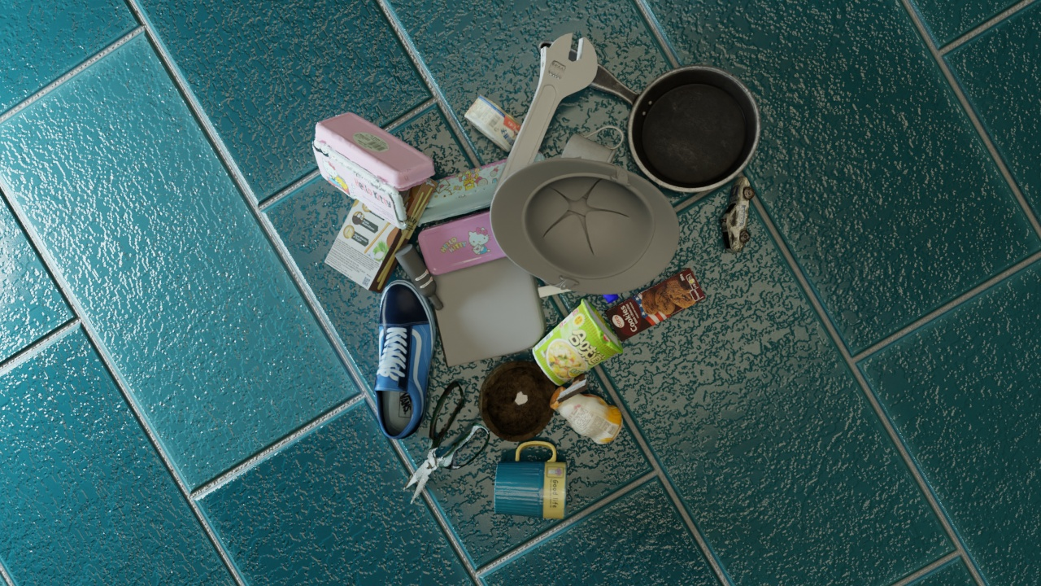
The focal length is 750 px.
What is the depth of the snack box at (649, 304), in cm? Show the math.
Edges: (612, 327), (698, 283)
Actual size parallel to the image plane ≈ 14.7 cm
Apparent size = √((698 − 612)² + (327 − 283)²) = 97 px
Distance = focal length × actual size / apparent size = 750 × 14.7 / 97 = 113.7 cm
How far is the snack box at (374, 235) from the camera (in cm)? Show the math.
Edges: (429, 179), (368, 289)
Actual size parallel to the image plane ≈ 18.9 cm
Apparent size = √((429 − 368)² + (289 − 179)²) = 126 px
Distance = focal length × actual size / apparent size = 750 × 18.9 / 126 = 112.5 cm
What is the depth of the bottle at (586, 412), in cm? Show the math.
Edges: (552, 396), (619, 431)
Actual size parallel to the image plane ≈ 11.3 cm
Apparent size = √((619 − 552)² + (431 − 396)²) = 76 px
Distance = focal length × actual size / apparent size = 750 × 11.3 / 76 = 111.5 cm
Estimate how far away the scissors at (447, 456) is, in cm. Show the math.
Edges: (459, 382), (413, 503)
Actual size parallel to the image plane ≈ 19.9 cm
Apparent size = √((459 − 413)² + (503 − 382)²) = 129 px
Distance = focal length × actual size / apparent size = 750 × 19.9 / 129 = 115.7 cm
